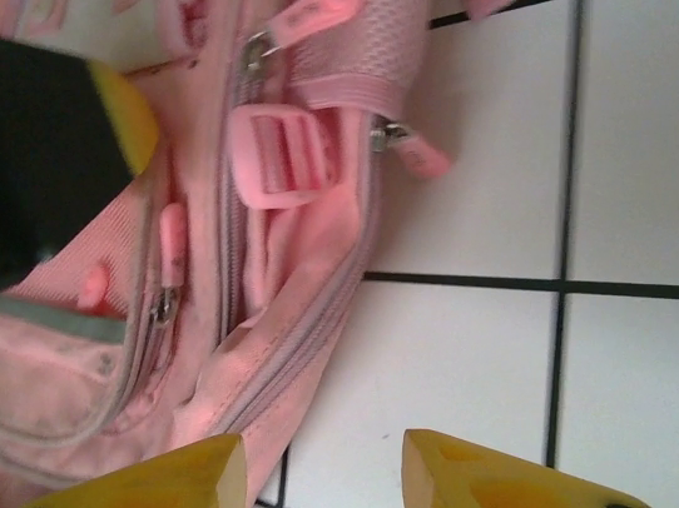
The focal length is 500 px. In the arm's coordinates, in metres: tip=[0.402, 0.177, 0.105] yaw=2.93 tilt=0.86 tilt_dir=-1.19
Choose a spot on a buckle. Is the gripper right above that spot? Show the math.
Buckle: pixel (276, 155)
Where the gripper would land: (465, 422)
Gap right in the picture: about -0.033 m
Gap up in the picture: about 0.082 m
Picture right, in the arm's axes = (cos(yaw), sin(yaw)) = (cos(2.93), sin(2.93)) = (-0.978, 0.210)
Picture up, in the arm's axes = (-sin(yaw), cos(yaw)) = (-0.210, -0.978)
Move = gap right * picture right + gap up * picture up = -0.033 * (-0.978, 0.210) + 0.082 * (-0.210, -0.978) = (0.015, -0.087) m
New position = tip + move = (0.402, 0.177) + (0.015, -0.087) = (0.417, 0.090) m
Distance to move = sqrt(0.015^2 + (-0.087)^2) = 0.088 m
Lined up (within 0.02 m)? 0.088 >= 0.02, so no
